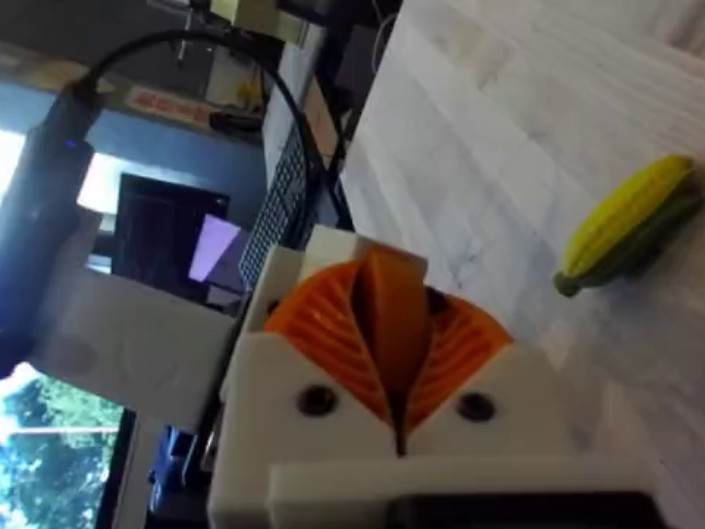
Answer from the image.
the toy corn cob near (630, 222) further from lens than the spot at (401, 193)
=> nope
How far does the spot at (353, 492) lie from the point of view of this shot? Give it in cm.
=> 11.1 cm
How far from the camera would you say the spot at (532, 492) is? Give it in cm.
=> 10.7 cm
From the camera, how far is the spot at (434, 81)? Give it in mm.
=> 589 mm
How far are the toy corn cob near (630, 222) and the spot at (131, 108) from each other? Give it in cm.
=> 320.0 cm
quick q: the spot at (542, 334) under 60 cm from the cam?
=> yep
